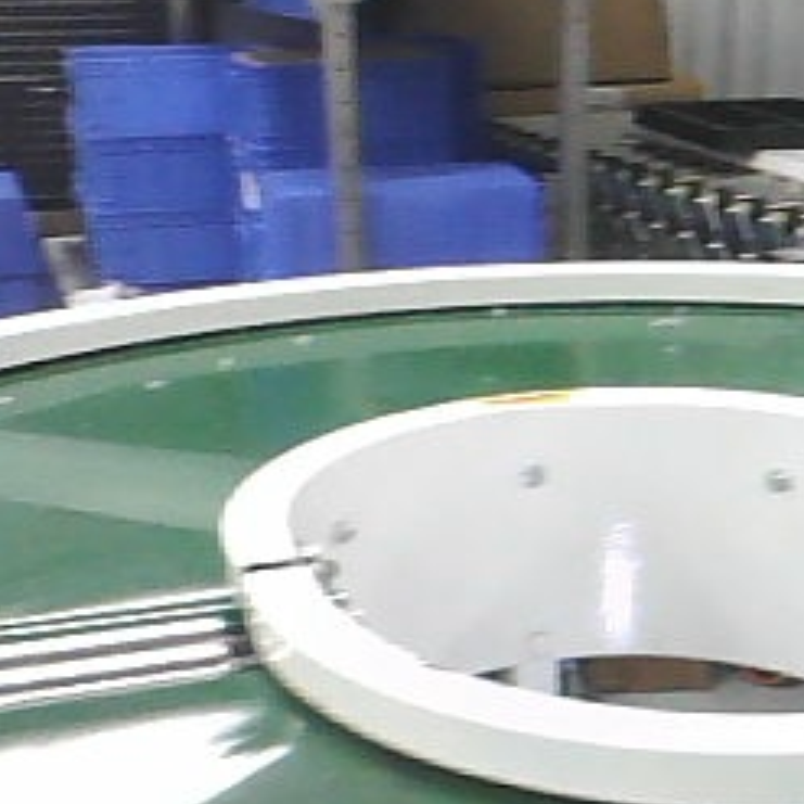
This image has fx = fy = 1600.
- From this photo, how wide is the blue bin at <131, 89> in centimetres?
- My estimate is 18 cm.
- What's the biggest dimension of the blue bin at <131, 89> in centimetres?
- I make the blue bin at <131, 89> about 32 cm.
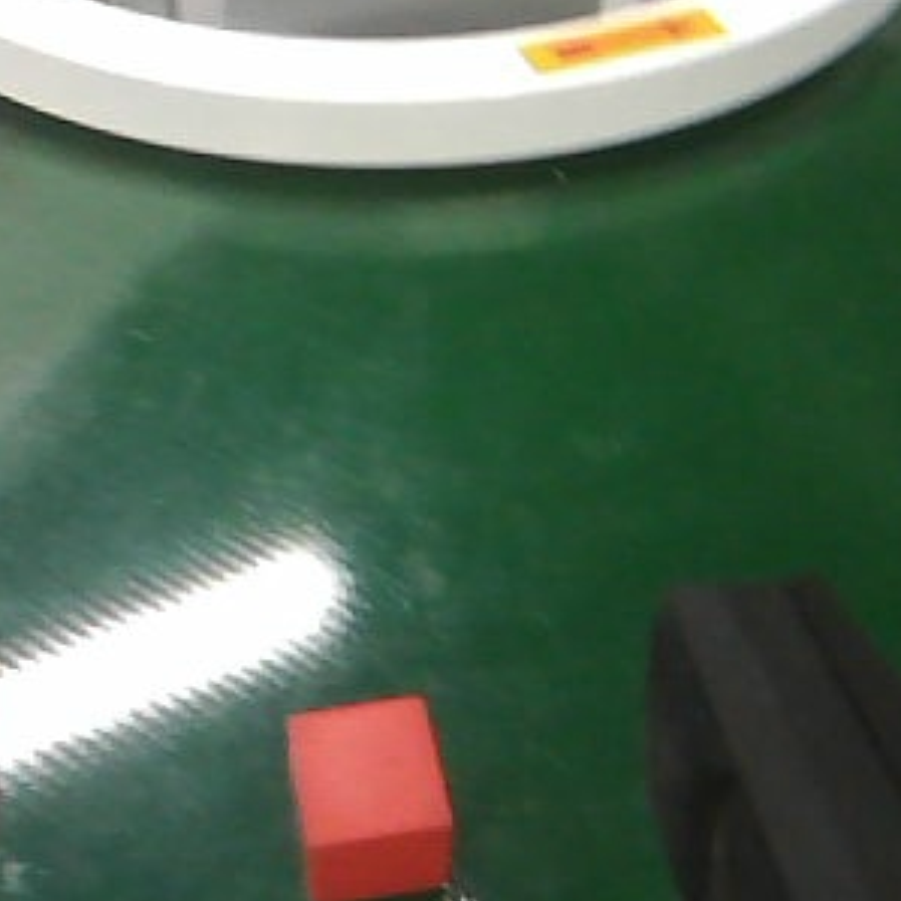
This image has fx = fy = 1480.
- From this photo, how wide is the red cube at <366, 763> in centimetres?
- My estimate is 4 cm.
